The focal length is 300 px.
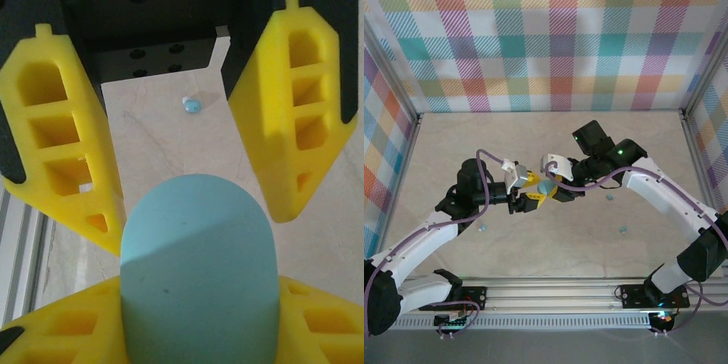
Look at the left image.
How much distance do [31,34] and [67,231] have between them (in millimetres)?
310

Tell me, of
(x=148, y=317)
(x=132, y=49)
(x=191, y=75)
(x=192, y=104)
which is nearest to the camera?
(x=148, y=317)

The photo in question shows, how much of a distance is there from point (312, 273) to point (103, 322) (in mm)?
311

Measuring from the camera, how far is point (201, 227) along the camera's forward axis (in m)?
0.075

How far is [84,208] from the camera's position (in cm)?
8.1

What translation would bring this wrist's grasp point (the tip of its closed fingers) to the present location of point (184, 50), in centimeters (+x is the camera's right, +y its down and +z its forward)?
(-0.5, -8.9, 2.8)

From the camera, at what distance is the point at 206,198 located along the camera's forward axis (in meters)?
0.076

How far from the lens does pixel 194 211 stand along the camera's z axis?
7.6 cm

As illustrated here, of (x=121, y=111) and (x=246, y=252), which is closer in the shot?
(x=246, y=252)

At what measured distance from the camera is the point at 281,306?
0.071 meters

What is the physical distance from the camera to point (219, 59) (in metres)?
0.427

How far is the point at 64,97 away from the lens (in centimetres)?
8.6

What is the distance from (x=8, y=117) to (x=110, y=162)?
27 millimetres

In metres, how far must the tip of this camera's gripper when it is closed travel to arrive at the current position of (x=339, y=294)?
0.289

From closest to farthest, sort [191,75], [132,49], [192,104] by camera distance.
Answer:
[132,49], [192,104], [191,75]

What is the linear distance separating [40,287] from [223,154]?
261 millimetres

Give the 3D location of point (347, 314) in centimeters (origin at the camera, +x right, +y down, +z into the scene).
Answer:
(3.7, 2.9, 6.4)

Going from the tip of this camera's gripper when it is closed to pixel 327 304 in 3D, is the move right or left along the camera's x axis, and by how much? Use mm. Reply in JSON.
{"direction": "right", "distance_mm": 29}

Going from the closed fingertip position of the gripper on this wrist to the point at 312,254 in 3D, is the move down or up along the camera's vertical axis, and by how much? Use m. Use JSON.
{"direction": "down", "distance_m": 0.046}

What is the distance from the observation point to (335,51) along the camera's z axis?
0.081 meters

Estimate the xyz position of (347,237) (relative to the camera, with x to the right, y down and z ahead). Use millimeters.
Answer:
(190, 64, 333)

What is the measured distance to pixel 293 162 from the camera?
0.284 feet

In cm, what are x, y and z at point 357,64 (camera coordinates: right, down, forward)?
(5.1, -3.4, 8.3)

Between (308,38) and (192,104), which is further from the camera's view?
(192,104)

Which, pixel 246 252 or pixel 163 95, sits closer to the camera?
pixel 246 252

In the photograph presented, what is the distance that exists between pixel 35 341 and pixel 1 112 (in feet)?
0.174

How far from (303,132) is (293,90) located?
0.58 inches
